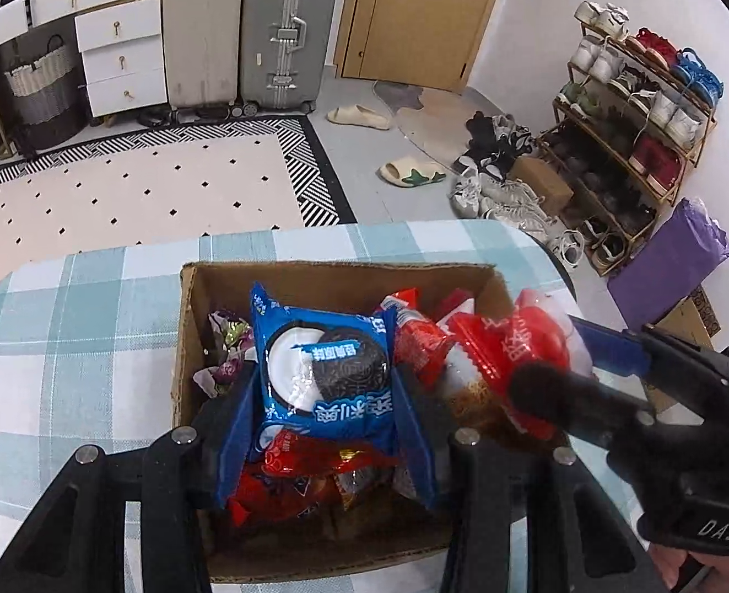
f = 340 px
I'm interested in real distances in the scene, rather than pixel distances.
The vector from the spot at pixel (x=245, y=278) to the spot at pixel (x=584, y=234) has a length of 1.529 m.
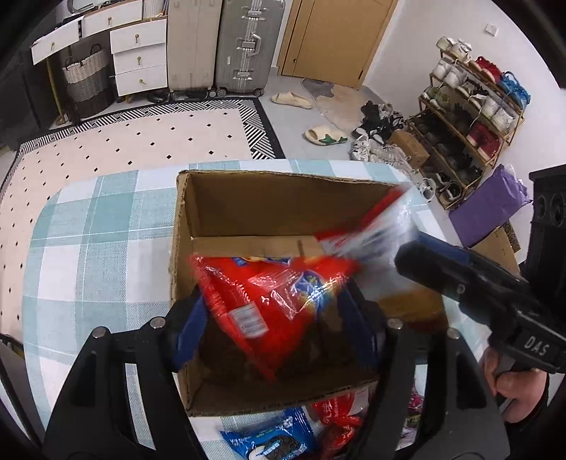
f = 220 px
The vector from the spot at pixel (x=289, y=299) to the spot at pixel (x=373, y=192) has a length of 0.135 m.
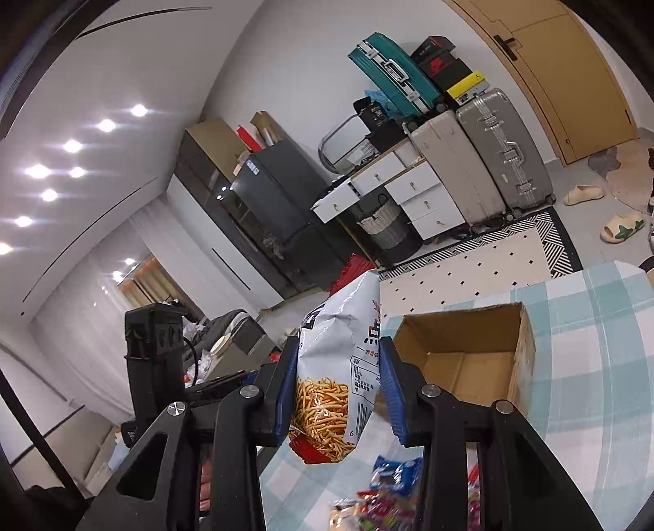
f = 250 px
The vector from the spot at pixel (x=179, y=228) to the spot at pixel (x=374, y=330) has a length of 3.978 m.
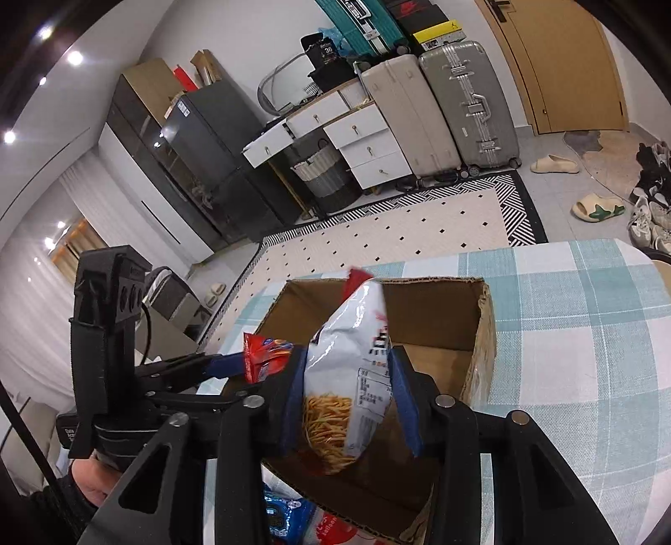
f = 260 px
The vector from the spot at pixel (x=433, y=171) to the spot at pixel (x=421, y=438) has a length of 1.536 m.
